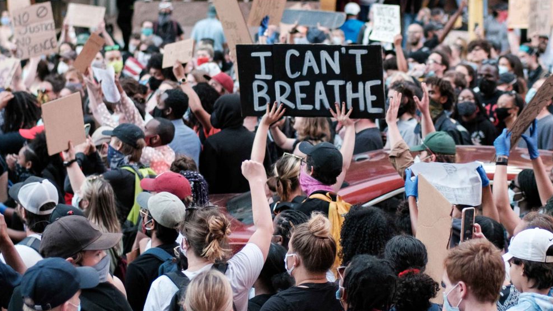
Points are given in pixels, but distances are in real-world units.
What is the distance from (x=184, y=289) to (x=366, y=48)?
8.16 feet

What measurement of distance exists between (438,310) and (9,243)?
2.15 m

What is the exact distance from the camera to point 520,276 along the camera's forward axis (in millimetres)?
4847

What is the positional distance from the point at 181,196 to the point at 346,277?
77.9 inches

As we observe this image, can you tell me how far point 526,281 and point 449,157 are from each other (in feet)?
6.61

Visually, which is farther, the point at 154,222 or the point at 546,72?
the point at 546,72

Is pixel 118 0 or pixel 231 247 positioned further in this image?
pixel 118 0

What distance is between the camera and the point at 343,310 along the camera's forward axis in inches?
179

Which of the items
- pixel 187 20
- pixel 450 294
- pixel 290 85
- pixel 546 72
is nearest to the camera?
pixel 450 294

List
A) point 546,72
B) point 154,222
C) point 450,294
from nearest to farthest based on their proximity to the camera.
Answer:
point 450,294
point 154,222
point 546,72

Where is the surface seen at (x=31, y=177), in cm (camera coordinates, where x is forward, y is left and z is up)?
(628, 144, -13)

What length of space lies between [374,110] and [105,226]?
76.5 inches

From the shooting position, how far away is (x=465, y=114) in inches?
374

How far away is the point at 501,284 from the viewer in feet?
14.4

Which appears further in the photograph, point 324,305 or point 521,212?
point 521,212

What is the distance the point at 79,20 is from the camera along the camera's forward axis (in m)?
13.7

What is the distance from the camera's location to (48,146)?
7225mm

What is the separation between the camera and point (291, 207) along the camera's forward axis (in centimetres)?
604

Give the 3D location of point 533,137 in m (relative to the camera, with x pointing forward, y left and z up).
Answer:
(6.80, -1.66, 0.11)

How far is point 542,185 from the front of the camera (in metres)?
6.55

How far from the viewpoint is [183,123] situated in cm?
878

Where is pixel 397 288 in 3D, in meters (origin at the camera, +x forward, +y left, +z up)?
(4.62, -0.53, -0.58)

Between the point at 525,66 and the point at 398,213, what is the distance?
7656mm
